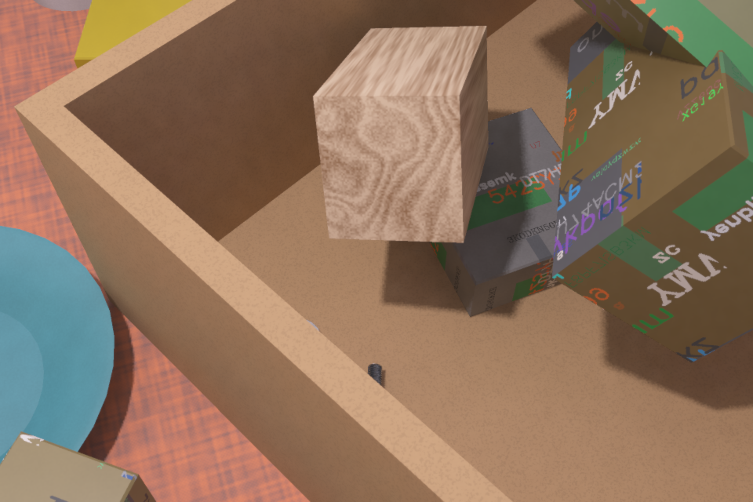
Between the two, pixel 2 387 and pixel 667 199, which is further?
pixel 2 387

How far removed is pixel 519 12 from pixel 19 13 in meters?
0.283

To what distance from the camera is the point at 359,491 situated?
0.838 ft

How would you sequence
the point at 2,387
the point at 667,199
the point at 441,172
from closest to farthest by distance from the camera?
the point at 667,199 → the point at 441,172 → the point at 2,387

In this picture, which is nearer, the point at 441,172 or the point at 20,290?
the point at 441,172

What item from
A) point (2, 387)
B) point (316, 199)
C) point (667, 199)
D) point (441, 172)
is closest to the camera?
point (667, 199)

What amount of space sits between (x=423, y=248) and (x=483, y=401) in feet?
0.257

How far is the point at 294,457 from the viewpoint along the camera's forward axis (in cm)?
29.4

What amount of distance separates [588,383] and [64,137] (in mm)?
220

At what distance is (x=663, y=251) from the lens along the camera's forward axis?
10.30 inches

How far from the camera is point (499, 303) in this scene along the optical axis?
365 millimetres

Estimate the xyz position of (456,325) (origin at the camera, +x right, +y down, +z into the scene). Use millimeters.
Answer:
(34, 32, 363)

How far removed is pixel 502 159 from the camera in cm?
38.1

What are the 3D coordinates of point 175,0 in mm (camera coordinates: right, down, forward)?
(-101, -126, 428)

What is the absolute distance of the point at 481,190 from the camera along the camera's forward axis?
37.1cm

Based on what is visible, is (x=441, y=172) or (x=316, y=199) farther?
(x=316, y=199)

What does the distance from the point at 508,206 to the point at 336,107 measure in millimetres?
110

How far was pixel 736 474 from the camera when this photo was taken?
32.5cm

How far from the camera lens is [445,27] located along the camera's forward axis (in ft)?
1.166

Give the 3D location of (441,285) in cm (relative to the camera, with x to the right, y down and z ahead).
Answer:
(2.9, 1.5, 37.5)

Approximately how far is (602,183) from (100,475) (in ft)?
0.592

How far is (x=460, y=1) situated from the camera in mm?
422

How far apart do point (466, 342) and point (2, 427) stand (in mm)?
189
